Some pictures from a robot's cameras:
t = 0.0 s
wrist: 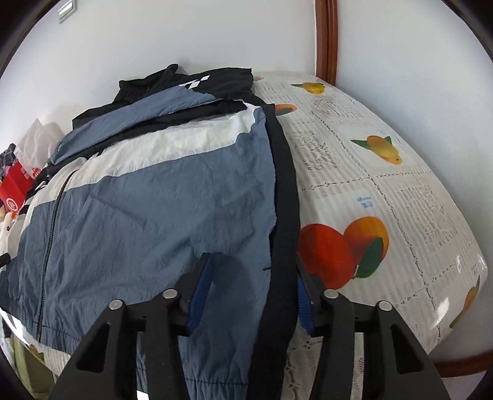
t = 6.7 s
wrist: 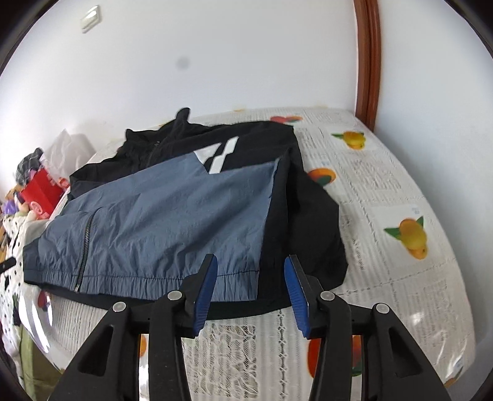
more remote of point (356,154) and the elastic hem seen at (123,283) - point (356,154)
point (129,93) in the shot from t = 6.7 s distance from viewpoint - 462 millimeters
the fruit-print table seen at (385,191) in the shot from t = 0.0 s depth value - 156 millimeters
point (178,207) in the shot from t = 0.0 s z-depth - 139 millimeters
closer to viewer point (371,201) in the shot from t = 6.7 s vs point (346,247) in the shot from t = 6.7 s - point (346,247) in the shot from t = 6.7 s
